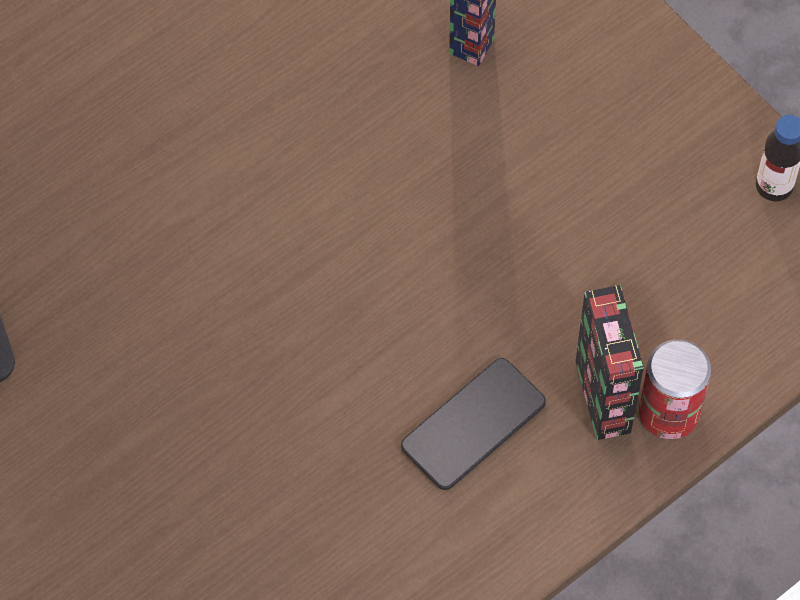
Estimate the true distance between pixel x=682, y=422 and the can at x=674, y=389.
Around 7 centimeters.
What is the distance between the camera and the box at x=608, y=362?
Around 250 centimeters.
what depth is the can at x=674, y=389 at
Around 255 centimeters.
